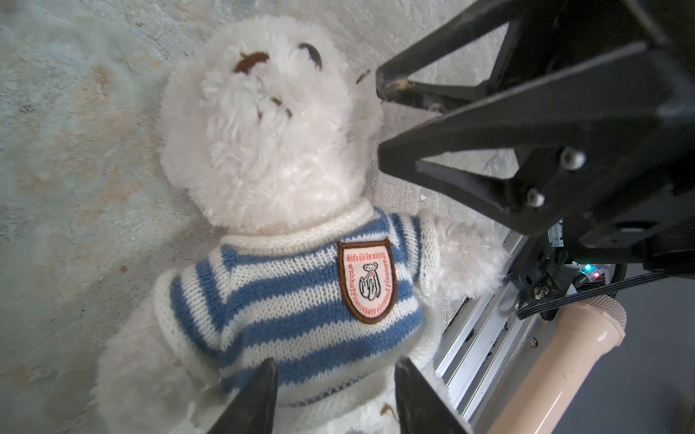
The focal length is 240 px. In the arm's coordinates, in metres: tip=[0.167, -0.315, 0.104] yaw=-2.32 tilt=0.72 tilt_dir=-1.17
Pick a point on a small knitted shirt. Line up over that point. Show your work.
Small knitted shirt: pixel (259, 303)
Where the gripper would land: (324, 362)
Error right in the picture ~ -0.028 m
Error up in the picture ~ 0.023 m
Picture right, in the arm's axes = (cos(yaw), sin(yaw)) = (cos(-2.32), sin(-2.32)) = (-0.681, -0.732)
Picture up, in the arm's axes = (-sin(yaw), cos(yaw)) = (0.732, -0.681)
Move = error right * picture right + error up * picture up = -0.028 * (-0.681, -0.732) + 0.023 * (0.732, -0.681) = (0.036, 0.005) m
New position = tip + move = (0.167, -0.315) + (0.036, 0.005) = (0.203, -0.310) m
Distance to move = sqrt(0.036**2 + 0.005**2) = 0.036 m
Lined up before the move (within 0.02 m)? 0.036 >= 0.02, so no
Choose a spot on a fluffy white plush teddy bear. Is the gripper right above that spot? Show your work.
Fluffy white plush teddy bear: pixel (315, 290)
Where the gripper would land: (324, 362)
Error right in the picture ~ -0.005 m
Error up in the picture ~ 0.028 m
Picture right, in the arm's axes = (cos(yaw), sin(yaw)) = (cos(-2.32), sin(-2.32)) = (-0.681, -0.732)
Picture up, in the arm's axes = (-sin(yaw), cos(yaw)) = (0.732, -0.681)
Move = error right * picture right + error up * picture up = -0.005 * (-0.681, -0.732) + 0.028 * (0.732, -0.681) = (0.024, -0.015) m
New position = tip + move = (0.167, -0.315) + (0.024, -0.015) = (0.191, -0.330) m
Distance to move = sqrt(0.024**2 + (-0.015)**2) = 0.028 m
Lined up (within 0.02 m)? 0.028 >= 0.02, so no
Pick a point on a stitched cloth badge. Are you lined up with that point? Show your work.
Stitched cloth badge: pixel (365, 259)
Where the gripper would land: (324, 362)
Error right in the picture ~ 0.019 m
Error up in the picture ~ 0.041 m
Picture right, in the arm's axes = (cos(yaw), sin(yaw)) = (cos(-2.32), sin(-2.32)) = (-0.681, -0.732)
Picture up, in the arm's axes = (-sin(yaw), cos(yaw)) = (0.732, -0.681)
Move = error right * picture right + error up * picture up = 0.019 * (-0.681, -0.732) + 0.041 * (0.732, -0.681) = (0.017, -0.042) m
New position = tip + move = (0.167, -0.315) + (0.017, -0.042) = (0.184, -0.357) m
Distance to move = sqrt(0.017**2 + (-0.042)**2) = 0.045 m
Lined up (within 0.02 m)? 0.045 >= 0.02, so no
